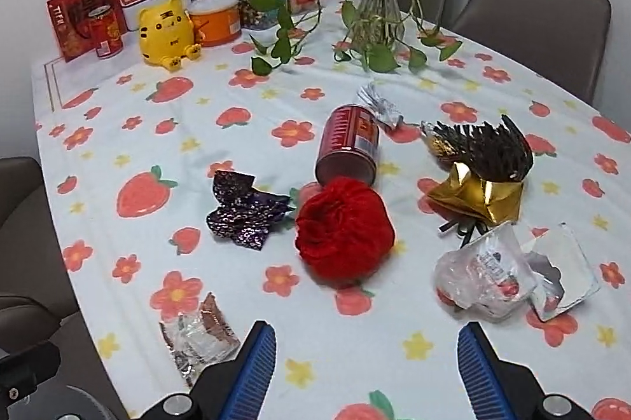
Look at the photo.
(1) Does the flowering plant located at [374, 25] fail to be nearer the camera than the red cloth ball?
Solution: yes
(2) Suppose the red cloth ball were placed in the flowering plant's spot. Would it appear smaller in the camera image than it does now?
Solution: yes
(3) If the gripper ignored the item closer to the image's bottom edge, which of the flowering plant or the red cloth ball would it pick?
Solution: the flowering plant
